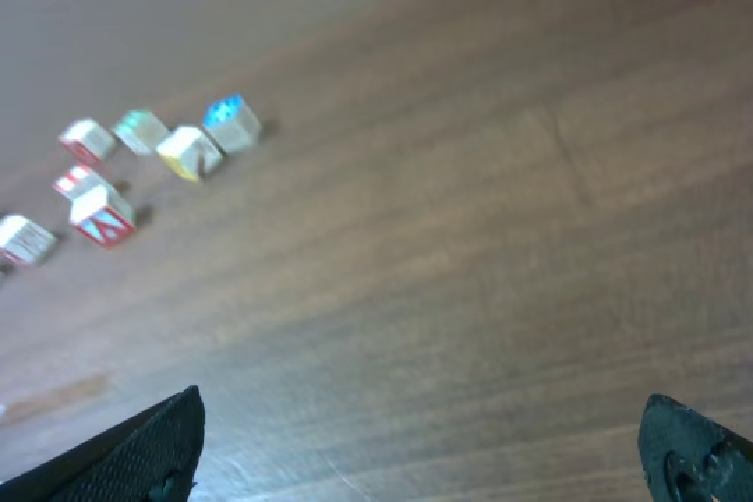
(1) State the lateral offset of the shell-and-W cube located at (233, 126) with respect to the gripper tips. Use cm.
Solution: Approximately 15.6 centimeters to the left.
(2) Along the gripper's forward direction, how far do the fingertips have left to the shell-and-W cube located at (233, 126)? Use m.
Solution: 0.303 meters or so.
